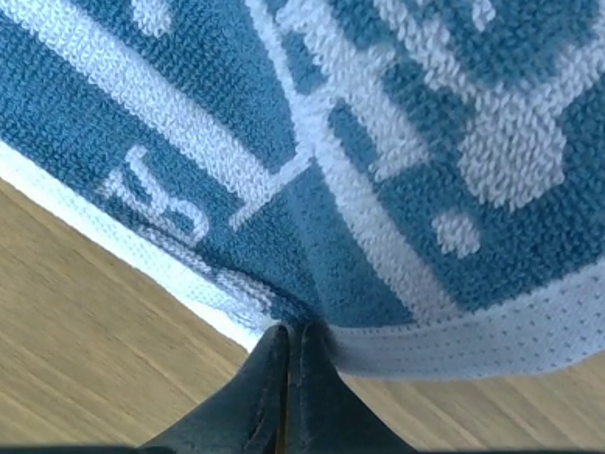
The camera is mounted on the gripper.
Tell me which of the spot at pixel (x=300, y=83) and the spot at pixel (x=249, y=227) is more distant from the lens.
Answer: spot at pixel (x=249, y=227)
how far away is the spot at pixel (x=383, y=16) from the camera in this shot
Answer in centimeters. A rough figure will do.
Answer: 10
What's the camera's distance to the spot at pixel (x=367, y=232) (centimeters)? A rough figure will do.
Answer: 12
